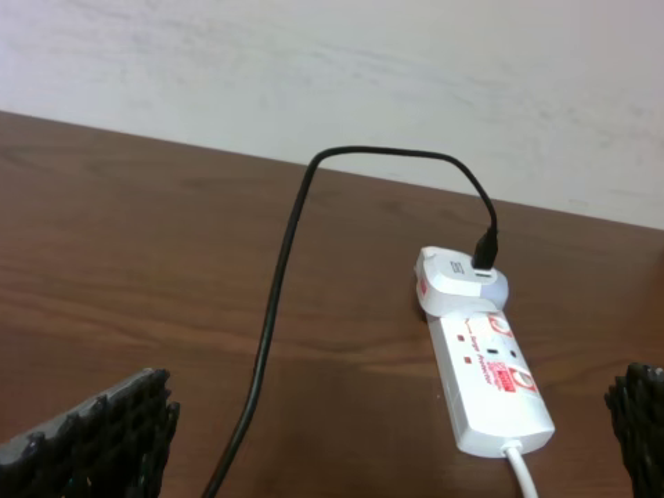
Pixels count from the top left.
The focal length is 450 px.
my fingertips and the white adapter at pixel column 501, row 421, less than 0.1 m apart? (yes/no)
No.

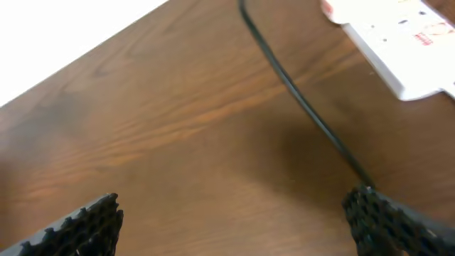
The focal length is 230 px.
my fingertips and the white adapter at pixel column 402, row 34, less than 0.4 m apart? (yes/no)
Yes.

